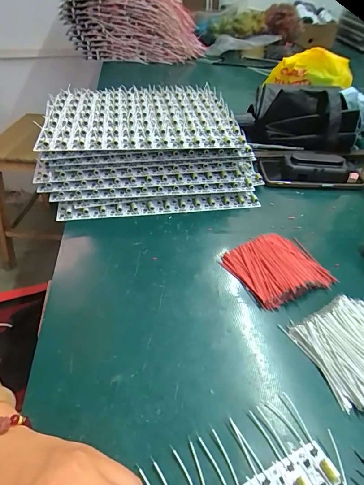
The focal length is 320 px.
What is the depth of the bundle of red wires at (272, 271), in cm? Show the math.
Edge pixels: (220, 258), (337, 281)
Real span ≈ 13.8 cm
Apparent span = sqrt((337 - 220)^2 + (281 - 258)^2) = 119 px
Distance = focal length * real span / apparent span = 320 * 13.8 / 119 = 37.1 cm
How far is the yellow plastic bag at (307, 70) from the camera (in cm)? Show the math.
Edge pixels: (266, 77), (352, 81)
Real span ≈ 20.4 cm
Apparent span = sqrt((352 - 266)^2 + (81 - 77)^2) = 86 px
Distance = focal length * real span / apparent span = 320 * 20.4 / 86 = 75.9 cm
